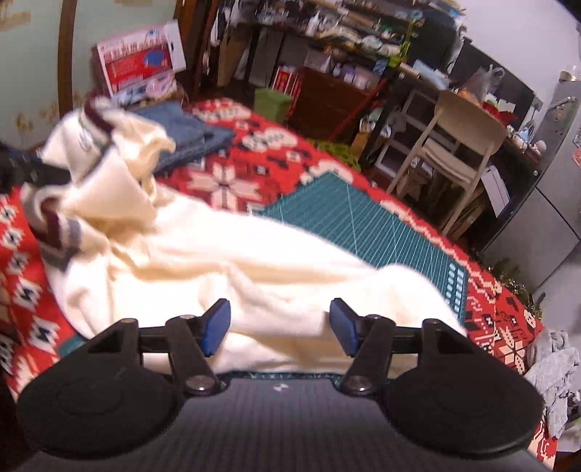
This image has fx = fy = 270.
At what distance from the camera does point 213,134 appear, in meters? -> I'd say 0.382 meters.
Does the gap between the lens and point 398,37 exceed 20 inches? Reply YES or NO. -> YES
